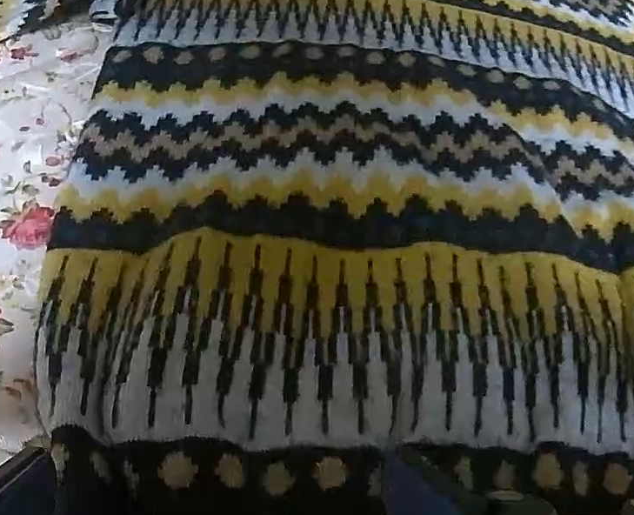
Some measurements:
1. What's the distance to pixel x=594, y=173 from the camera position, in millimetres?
301 mm
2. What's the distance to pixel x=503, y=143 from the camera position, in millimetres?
299 mm
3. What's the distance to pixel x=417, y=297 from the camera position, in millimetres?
243 mm
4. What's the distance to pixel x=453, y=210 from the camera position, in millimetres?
269 mm
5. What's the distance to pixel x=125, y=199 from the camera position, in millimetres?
263 mm
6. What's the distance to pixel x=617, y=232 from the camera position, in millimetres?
271 mm
